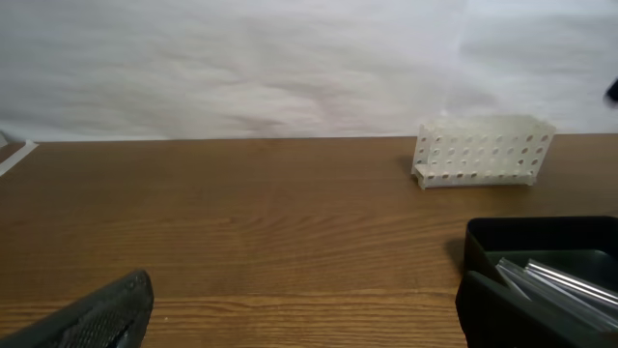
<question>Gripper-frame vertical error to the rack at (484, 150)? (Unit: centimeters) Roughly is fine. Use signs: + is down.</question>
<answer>9</answer>
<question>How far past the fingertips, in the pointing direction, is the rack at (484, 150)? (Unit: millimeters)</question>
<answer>353</answer>
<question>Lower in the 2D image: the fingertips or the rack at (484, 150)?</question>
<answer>the fingertips</answer>
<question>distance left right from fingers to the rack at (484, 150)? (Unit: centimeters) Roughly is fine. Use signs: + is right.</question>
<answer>25</answer>
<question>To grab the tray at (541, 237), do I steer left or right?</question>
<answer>right</answer>
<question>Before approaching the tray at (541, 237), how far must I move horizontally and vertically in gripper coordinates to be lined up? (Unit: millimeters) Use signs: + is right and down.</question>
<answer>[257, 139]</answer>
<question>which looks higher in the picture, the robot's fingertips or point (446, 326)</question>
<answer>the robot's fingertips</answer>
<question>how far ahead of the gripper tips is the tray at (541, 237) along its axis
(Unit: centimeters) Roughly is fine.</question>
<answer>21</answer>
